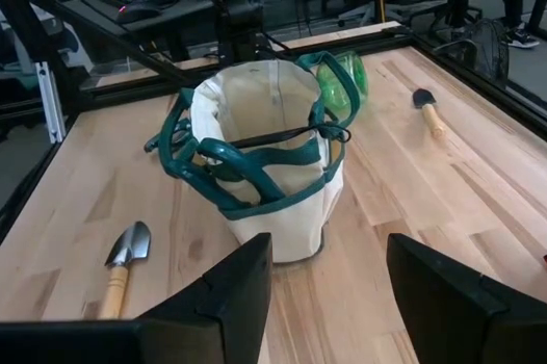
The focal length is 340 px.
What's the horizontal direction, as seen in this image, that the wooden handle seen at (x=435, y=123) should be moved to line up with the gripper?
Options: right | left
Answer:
left
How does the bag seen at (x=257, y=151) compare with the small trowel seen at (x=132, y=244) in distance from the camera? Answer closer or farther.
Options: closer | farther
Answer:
closer
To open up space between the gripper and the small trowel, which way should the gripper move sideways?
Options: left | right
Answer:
right
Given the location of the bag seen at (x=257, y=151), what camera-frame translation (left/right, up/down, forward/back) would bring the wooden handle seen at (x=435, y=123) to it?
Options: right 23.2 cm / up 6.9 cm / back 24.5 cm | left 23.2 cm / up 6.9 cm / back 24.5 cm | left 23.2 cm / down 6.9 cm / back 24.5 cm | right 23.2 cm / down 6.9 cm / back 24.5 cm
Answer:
left 23.2 cm / down 6.9 cm / back 24.5 cm
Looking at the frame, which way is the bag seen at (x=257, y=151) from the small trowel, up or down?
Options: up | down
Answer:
up
